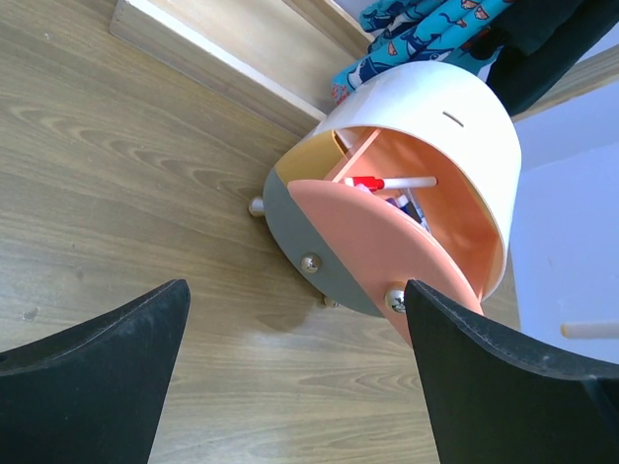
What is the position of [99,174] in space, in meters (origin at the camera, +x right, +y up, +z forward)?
(-0.196, 0.054, 0.360)

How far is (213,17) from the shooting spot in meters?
0.49

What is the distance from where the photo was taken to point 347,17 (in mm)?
632

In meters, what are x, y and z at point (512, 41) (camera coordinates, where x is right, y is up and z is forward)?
(0.198, 0.185, 0.374)

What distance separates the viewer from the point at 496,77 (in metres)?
0.45

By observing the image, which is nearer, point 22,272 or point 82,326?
point 82,326

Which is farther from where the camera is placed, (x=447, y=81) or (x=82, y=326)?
(x=447, y=81)

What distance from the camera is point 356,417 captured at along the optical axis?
0.50 meters

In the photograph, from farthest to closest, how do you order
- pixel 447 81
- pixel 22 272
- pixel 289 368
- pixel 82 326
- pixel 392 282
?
1. pixel 289 368
2. pixel 447 81
3. pixel 22 272
4. pixel 392 282
5. pixel 82 326

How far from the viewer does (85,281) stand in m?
0.33

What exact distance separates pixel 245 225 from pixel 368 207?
0.767 feet

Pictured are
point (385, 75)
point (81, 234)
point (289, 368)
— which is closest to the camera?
point (81, 234)

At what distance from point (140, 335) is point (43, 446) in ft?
0.13

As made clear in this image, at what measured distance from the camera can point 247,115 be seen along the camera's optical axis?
496 millimetres

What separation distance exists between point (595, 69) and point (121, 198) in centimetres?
63.1

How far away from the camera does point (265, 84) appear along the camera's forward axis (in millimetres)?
458

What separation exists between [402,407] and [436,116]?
431 millimetres

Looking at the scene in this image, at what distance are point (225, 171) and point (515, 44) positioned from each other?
329mm

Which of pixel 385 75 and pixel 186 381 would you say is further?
pixel 385 75

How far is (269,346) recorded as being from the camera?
438mm

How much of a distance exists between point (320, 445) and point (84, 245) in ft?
1.12

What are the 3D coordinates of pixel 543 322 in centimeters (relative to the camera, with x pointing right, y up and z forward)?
(56.0, -21.6, 90.9)

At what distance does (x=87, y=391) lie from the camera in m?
0.08
